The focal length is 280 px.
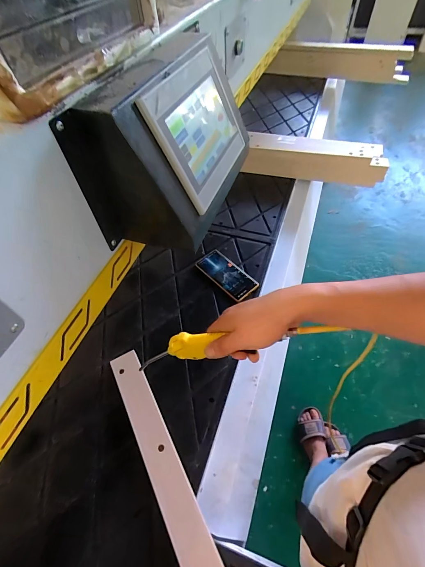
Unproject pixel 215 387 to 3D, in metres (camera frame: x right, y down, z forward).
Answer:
(0.007, 0.206, 0.559)

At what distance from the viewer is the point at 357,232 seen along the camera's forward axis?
1.95 metres

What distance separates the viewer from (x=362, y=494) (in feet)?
1.07

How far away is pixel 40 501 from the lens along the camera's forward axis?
0.46 m

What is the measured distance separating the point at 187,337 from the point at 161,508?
10.99 inches

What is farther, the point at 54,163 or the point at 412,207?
the point at 412,207

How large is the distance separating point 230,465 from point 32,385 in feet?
1.20

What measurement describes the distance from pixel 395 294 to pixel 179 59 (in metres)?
0.38

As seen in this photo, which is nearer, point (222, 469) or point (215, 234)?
point (222, 469)

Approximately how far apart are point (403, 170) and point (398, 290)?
2.63 metres

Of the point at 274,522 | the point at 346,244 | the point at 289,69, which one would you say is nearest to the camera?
the point at 274,522

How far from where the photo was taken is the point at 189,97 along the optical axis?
36.4 centimetres

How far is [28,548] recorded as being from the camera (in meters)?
0.43

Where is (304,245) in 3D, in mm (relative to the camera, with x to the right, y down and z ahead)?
(330, -136, 1013)

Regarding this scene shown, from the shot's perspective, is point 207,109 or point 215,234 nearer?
point 207,109

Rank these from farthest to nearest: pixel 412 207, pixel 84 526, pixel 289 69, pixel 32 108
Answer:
pixel 412 207
pixel 289 69
pixel 84 526
pixel 32 108

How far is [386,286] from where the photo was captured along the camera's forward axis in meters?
0.32

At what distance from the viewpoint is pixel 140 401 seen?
0.54 meters

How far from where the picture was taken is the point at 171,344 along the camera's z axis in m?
0.41

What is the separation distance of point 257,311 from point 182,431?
315 mm

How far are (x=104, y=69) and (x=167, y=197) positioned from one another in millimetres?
145

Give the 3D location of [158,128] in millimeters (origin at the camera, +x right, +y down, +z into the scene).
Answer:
(-61, -174, 317)

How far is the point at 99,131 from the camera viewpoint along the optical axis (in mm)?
289
